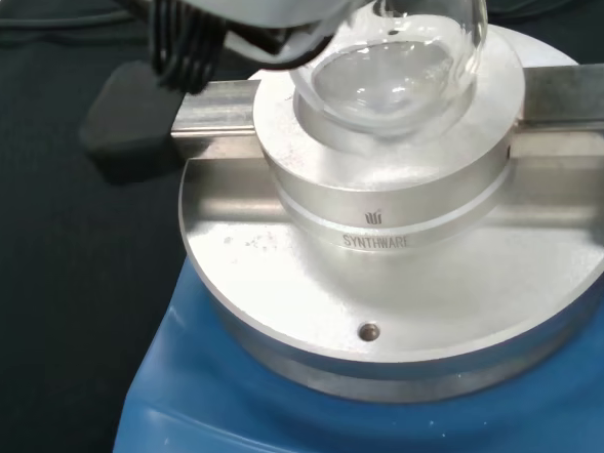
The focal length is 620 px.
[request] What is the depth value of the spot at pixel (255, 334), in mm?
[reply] 178 millimeters
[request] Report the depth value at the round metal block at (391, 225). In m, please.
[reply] 0.17 meters
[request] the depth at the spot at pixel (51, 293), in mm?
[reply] 301 millimeters
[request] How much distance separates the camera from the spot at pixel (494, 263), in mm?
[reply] 174 millimeters
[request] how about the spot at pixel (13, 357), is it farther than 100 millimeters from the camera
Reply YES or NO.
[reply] YES
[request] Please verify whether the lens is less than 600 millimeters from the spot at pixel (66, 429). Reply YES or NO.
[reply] YES
